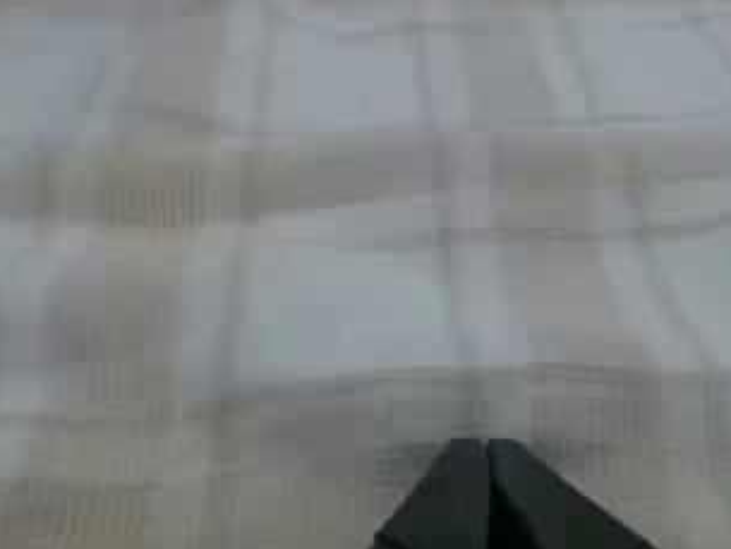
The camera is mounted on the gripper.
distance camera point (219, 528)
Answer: 0.108 m
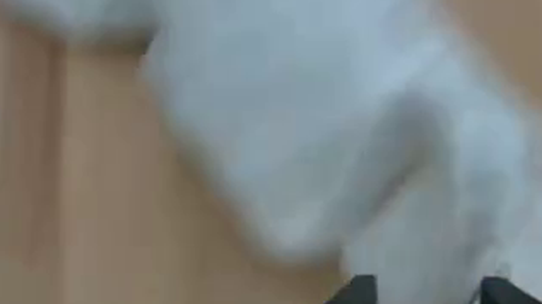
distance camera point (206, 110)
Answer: 0.230 m
